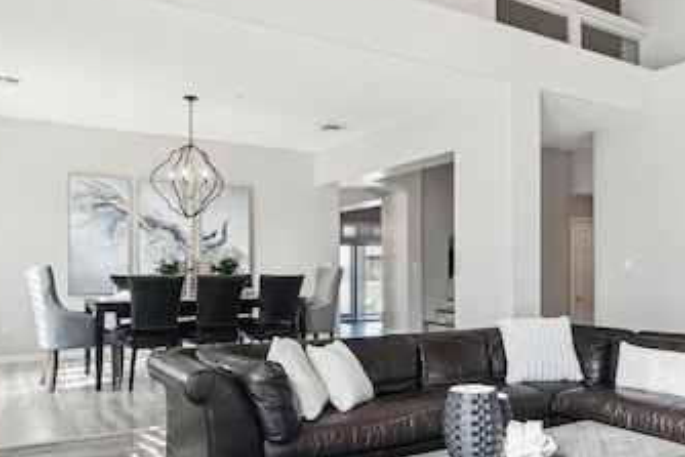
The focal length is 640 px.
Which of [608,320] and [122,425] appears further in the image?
[608,320]

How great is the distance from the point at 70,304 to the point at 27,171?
1520 mm

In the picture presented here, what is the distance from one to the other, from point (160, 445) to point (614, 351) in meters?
3.02

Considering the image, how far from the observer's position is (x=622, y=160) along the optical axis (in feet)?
22.3

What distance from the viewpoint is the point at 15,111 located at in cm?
729

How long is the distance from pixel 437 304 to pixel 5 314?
573 cm

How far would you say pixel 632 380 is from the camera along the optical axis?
12.5ft

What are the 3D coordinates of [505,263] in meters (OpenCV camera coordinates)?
(1.44, 0.31, 5.49)

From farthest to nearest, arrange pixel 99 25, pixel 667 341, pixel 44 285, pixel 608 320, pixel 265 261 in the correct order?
pixel 265 261
pixel 608 320
pixel 44 285
pixel 99 25
pixel 667 341

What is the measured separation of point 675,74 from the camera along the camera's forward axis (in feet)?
20.7

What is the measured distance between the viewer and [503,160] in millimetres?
5562

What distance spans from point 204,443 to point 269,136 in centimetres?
544

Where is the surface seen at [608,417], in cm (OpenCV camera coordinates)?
(154, 109, 349)

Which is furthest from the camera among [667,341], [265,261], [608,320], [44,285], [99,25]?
[265,261]

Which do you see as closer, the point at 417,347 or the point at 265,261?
the point at 417,347

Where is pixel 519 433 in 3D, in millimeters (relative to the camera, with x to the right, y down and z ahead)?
(681, 785, 2344)

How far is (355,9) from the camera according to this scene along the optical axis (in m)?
4.85

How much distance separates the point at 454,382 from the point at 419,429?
0.76 m

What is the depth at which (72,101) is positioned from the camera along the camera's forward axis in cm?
677

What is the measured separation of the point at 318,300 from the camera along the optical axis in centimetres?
711

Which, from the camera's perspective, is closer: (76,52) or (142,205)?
(76,52)

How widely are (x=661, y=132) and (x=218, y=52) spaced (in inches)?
174

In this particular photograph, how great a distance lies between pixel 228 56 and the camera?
513cm
